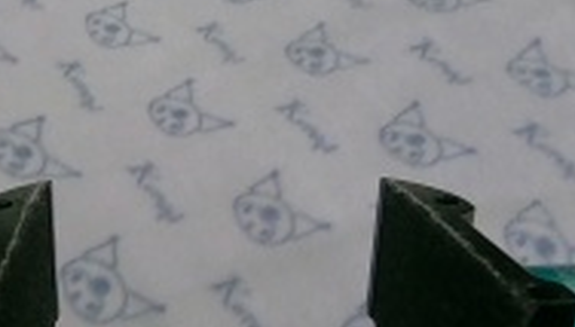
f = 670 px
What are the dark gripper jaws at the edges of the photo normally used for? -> Gripping and holding objects
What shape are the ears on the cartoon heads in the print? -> The ears are pointed, roughly like triangles.
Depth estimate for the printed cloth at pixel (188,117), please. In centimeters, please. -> 23.4
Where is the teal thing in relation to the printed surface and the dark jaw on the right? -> The teal thing is at the right edge of the photo, next to the dark jaw.
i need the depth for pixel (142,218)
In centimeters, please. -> 20.4
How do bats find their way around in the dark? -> Many bats use echolocation, making high-pitched sounds and listening for the echoes.
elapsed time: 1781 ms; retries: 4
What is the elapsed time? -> 1781 ms
